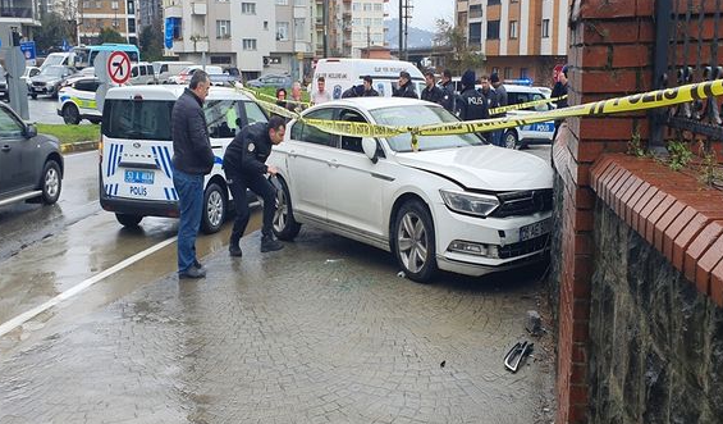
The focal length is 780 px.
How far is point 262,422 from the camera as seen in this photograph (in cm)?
479

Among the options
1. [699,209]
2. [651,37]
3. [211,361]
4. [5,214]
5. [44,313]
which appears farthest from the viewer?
[5,214]

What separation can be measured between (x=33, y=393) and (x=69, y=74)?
4290 centimetres

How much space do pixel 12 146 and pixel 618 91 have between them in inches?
385

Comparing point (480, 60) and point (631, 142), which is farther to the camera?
point (480, 60)

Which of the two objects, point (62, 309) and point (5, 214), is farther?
point (5, 214)

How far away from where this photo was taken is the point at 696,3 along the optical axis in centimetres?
334

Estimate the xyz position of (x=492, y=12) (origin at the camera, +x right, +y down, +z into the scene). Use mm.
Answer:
(11869, -18157, 70643)

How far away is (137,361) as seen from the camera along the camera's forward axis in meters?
5.75

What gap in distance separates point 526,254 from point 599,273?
3991 mm

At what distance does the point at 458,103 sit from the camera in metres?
14.9

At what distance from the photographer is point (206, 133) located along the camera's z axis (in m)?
8.15

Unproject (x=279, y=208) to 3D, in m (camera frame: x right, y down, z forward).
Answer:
(-1.04, -0.05, 9.81)

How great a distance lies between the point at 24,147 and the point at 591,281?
32.8ft

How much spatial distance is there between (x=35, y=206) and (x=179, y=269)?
557cm

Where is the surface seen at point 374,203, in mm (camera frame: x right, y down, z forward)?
(136, -95, 8253)

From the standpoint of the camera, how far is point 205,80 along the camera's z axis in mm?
8188

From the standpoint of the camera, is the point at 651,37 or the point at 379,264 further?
the point at 379,264

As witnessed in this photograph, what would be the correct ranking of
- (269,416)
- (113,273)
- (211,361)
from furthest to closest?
(113,273) → (211,361) → (269,416)

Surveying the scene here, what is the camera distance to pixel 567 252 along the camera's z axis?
413cm

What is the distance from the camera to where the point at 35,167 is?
1178 cm

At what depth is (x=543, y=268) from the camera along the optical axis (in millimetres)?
7934

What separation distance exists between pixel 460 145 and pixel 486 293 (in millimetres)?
2083
